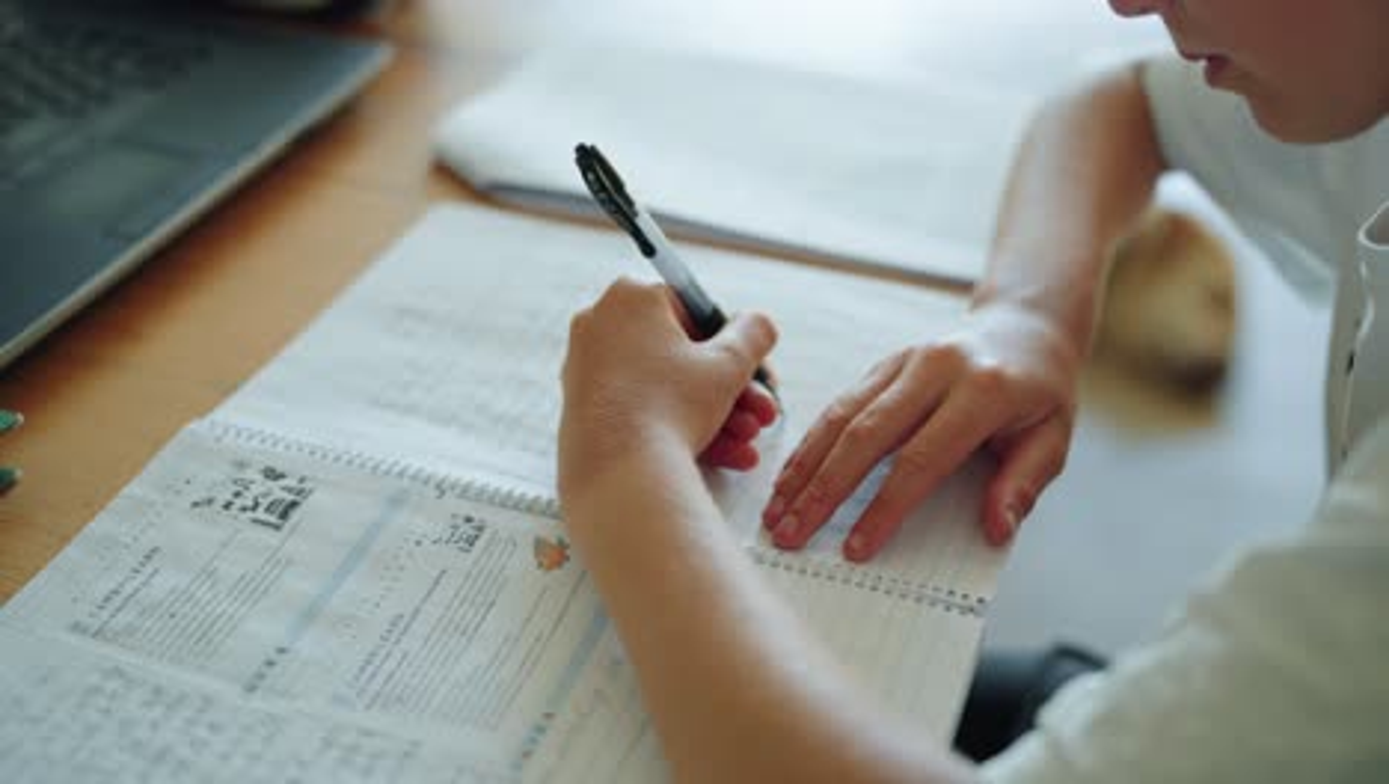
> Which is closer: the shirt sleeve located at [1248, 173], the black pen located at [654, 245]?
black pen
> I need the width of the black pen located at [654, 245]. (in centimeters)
1.1
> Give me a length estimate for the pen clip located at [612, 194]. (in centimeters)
5.0
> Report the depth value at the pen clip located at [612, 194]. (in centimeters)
76.1
